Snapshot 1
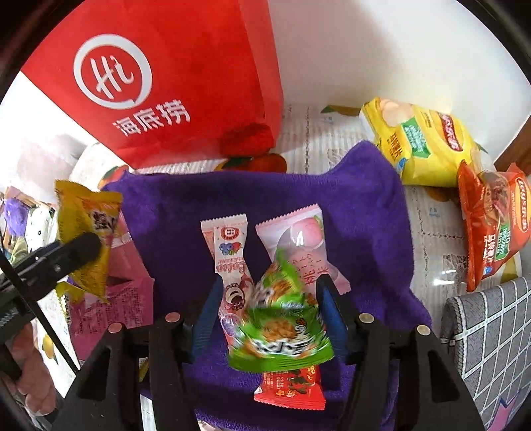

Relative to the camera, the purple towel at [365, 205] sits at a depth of 151 millimeters.
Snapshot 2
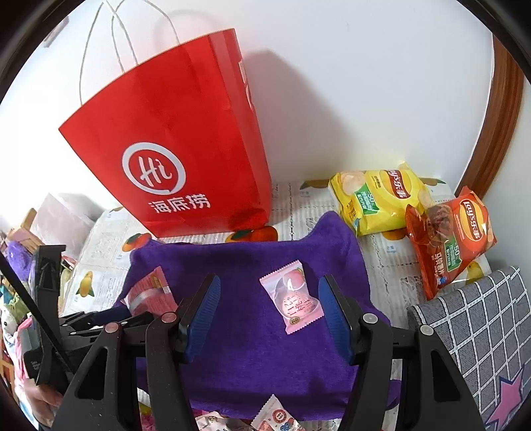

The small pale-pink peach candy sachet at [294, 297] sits 222 millimeters from the camera.
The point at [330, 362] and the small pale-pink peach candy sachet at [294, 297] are 89 millimeters apart.
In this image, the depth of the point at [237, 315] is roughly 234 millimeters.
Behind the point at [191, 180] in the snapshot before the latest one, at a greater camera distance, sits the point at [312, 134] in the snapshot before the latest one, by 46 millimeters.
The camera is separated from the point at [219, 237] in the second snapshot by 323 millimeters.
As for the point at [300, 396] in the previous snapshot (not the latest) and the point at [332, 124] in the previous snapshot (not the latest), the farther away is the point at [332, 124] in the previous snapshot (not the latest).
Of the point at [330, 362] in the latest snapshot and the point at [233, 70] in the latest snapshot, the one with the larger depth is the point at [330, 362] in the latest snapshot.
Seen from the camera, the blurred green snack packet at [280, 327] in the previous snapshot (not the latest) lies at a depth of 100 millimeters.
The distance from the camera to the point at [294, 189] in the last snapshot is 361 millimeters.
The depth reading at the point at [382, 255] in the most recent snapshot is 256 millimeters.
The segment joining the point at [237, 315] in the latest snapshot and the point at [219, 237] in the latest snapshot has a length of 135 millimeters.
